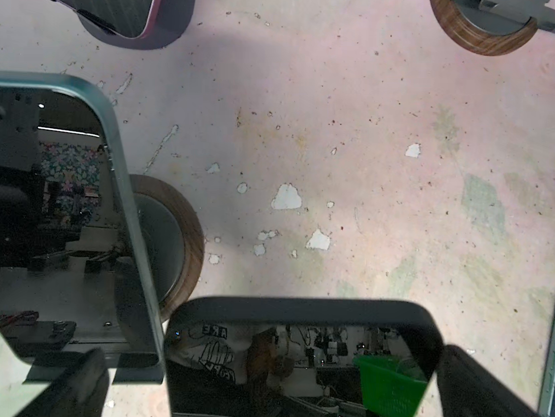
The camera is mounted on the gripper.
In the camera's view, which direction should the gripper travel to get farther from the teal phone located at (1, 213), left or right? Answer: right
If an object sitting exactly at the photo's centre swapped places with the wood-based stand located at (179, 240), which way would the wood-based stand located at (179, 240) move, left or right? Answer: right
